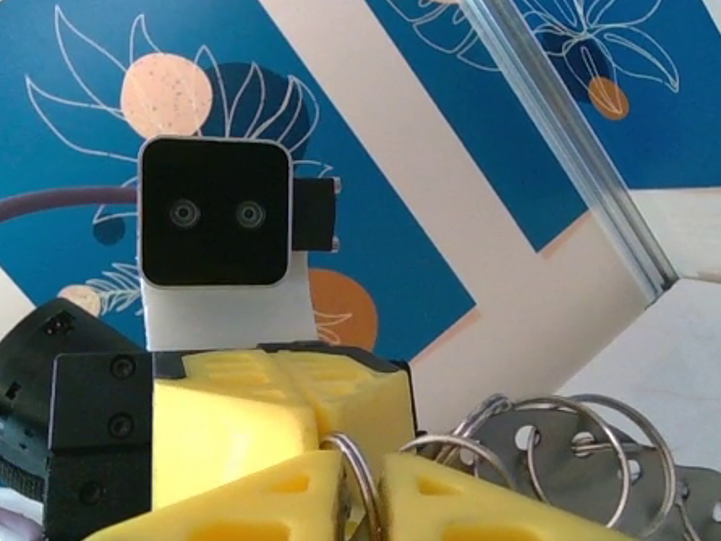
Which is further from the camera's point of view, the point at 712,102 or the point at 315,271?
the point at 315,271

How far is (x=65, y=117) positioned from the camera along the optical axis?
694 mm

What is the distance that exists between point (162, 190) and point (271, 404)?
0.095 meters

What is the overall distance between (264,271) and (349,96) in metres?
0.623

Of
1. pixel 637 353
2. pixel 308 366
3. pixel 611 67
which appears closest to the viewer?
pixel 308 366

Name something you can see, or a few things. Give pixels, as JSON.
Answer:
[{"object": "thin wire keyring", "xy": [354, 467]}]

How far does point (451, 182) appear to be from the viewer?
81.3 centimetres

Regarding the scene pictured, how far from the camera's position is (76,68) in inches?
27.25

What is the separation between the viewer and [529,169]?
0.838 m

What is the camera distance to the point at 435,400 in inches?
32.79

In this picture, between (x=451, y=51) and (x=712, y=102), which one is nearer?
(x=712, y=102)

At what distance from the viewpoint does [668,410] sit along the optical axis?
65.3 centimetres

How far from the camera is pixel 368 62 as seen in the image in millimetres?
772

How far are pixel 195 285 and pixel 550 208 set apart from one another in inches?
29.17

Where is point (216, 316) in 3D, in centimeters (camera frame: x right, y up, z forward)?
(-4.1, -1.3, 18.4)

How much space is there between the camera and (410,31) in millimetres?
781

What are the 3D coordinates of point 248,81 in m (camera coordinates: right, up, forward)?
(-0.131, 0.222, 0.740)

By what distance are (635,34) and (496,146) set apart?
0.223 metres
